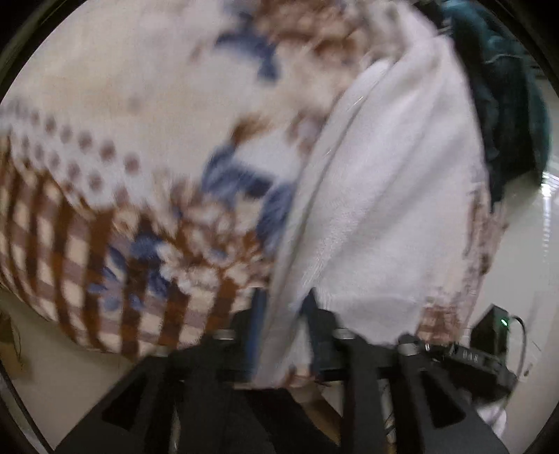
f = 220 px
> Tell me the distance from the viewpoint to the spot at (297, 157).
Roughly 15.4 centimeters
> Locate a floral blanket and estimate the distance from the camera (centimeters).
(140, 132), 10.3 centimeters
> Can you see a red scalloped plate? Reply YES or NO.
NO
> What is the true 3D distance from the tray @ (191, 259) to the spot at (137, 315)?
I'd need a view that shows the tray, and this one doesn't.
